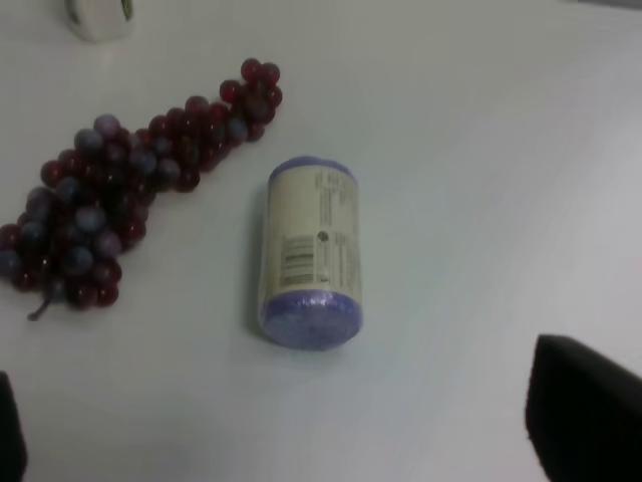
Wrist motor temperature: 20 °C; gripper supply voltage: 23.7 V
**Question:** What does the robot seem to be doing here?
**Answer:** Possibly reaching for tabletop items

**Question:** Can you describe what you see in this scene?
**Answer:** A bunch of dark red and purplish grapes lies on a pale surface, near a cylindrical container with a white label and purple ends. Part of another light-coloured object shows at the top left. Dark shapes, likely the gripper's fingers, poke in at the lower left and right edges.

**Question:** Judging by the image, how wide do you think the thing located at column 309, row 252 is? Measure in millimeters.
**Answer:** ~60 millimeters

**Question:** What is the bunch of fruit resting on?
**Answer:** A pale, smooth surface

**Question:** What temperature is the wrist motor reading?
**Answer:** The wrist motor is reading 20 °C.

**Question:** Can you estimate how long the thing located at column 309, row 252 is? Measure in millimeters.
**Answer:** ~124 millimeters

